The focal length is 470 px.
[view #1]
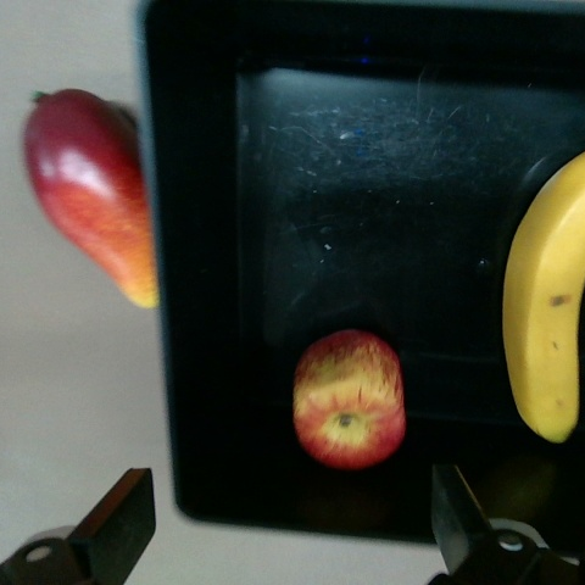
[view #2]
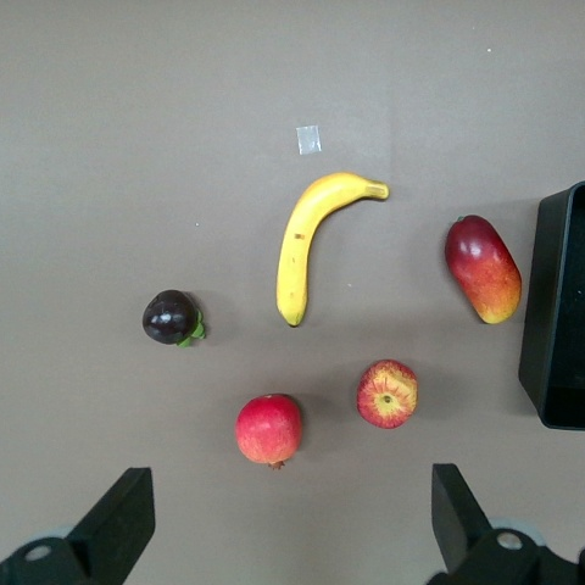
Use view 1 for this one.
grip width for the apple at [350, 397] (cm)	6.1
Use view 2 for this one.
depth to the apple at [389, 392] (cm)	50.7
